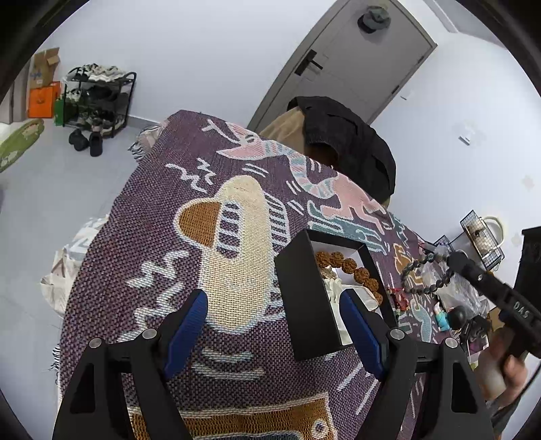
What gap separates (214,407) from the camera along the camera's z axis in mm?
110

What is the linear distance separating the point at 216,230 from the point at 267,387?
16.1cm

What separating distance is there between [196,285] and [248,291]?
49mm

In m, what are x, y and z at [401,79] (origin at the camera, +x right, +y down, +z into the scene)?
(1.080, -1.307, 1.109)

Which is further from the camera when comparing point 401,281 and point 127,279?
point 401,281

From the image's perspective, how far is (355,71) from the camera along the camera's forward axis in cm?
111.9

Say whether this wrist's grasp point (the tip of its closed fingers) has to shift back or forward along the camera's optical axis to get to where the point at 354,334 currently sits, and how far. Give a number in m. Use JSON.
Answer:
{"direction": "back", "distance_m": 0.041}

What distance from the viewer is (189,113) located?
30.6cm

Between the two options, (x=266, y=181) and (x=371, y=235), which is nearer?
(x=266, y=181)

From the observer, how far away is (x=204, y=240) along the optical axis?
0.653 ft

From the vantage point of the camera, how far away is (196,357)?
0.427 feet

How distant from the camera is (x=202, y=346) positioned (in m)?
0.138

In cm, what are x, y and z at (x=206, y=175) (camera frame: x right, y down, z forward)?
(-8.6, -7.9, 25.7)

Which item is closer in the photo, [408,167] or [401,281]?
[401,281]

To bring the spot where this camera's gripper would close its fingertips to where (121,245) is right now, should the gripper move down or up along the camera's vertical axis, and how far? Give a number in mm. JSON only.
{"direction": "up", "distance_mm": 27}

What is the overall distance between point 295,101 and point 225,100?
1.004 metres

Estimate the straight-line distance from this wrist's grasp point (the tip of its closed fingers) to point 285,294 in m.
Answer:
0.079

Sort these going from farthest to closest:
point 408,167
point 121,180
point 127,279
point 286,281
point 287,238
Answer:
point 408,167 > point 121,180 > point 287,238 > point 286,281 > point 127,279

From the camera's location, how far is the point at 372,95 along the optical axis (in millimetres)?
1278

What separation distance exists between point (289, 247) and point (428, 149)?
135.2 cm

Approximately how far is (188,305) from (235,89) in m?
1.597

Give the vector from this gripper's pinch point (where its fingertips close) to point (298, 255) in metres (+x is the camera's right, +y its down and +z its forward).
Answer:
(0.025, -0.016, 0.066)

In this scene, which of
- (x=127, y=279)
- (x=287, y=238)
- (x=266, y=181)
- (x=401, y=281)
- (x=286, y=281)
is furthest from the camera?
(x=401, y=281)

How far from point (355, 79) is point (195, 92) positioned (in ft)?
3.995

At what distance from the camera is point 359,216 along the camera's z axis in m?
0.439

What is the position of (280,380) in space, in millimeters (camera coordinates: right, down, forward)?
(7, 126, 149)

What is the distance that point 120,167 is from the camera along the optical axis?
3.371 ft
